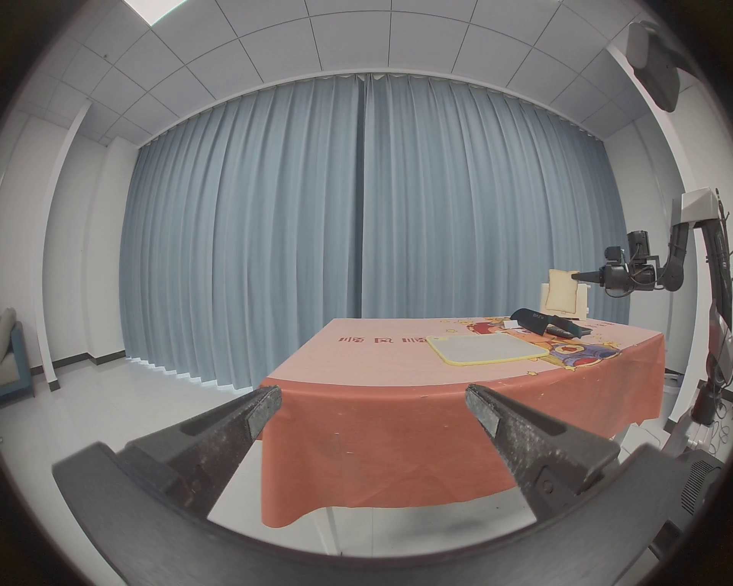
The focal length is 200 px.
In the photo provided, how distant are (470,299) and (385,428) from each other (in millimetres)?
1258

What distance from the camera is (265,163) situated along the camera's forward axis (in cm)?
129.9

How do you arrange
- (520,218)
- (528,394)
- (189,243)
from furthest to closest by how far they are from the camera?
(189,243)
(520,218)
(528,394)

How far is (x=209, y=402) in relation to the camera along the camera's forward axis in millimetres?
1149

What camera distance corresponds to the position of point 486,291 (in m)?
1.27

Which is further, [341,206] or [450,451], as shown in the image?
[341,206]

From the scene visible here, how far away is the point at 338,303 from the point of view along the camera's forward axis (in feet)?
4.25

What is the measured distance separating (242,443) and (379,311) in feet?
4.13

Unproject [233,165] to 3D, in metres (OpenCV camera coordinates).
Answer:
(-1.131, -1.085, 1.306)

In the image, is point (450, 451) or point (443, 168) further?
point (443, 168)

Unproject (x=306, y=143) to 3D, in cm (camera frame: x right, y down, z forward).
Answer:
(-45.7, -114.8, 126.2)

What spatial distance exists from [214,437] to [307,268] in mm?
1336

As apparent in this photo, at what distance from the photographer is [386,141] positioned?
1.26m

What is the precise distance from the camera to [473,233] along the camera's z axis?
4.118 feet

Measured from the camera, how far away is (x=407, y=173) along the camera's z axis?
50.30 inches

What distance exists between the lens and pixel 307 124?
49.02 inches

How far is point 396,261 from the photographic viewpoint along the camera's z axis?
127.3 centimetres

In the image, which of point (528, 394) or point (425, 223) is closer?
point (528, 394)

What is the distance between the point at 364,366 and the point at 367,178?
1.28m

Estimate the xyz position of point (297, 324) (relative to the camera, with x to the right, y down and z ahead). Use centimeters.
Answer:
(-47.3, 23.0, 132.1)

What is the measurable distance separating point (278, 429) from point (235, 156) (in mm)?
2011

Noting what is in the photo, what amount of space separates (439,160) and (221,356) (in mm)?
2329

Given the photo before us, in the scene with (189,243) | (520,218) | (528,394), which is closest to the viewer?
(528,394)
